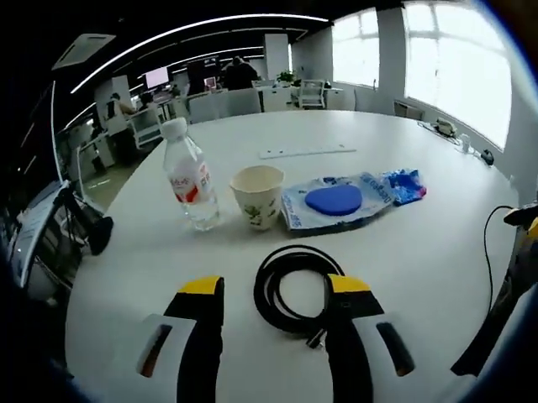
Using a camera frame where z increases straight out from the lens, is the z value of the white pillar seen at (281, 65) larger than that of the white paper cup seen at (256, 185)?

yes

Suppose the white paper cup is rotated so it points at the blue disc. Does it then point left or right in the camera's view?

right

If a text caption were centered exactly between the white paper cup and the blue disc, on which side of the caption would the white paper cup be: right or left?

left

